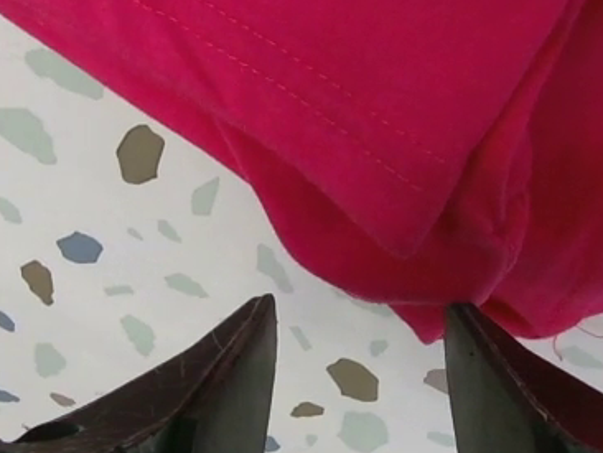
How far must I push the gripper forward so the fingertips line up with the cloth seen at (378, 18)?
2.5 centimeters

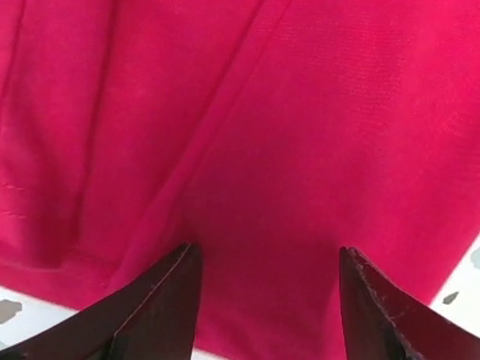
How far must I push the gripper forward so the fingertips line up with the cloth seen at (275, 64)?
3.4 centimeters

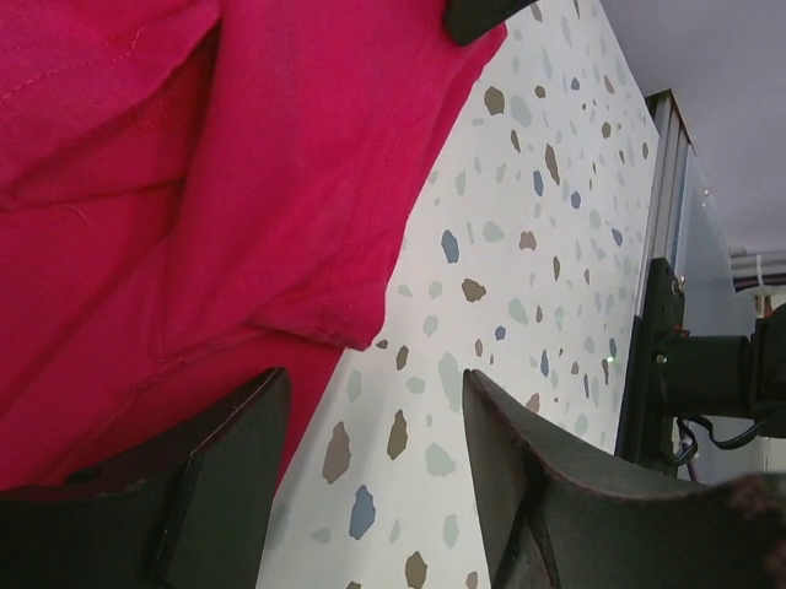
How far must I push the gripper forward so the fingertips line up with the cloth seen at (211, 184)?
2.7 centimeters

